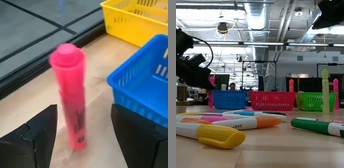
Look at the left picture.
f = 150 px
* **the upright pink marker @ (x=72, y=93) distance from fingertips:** 2.6 centimetres
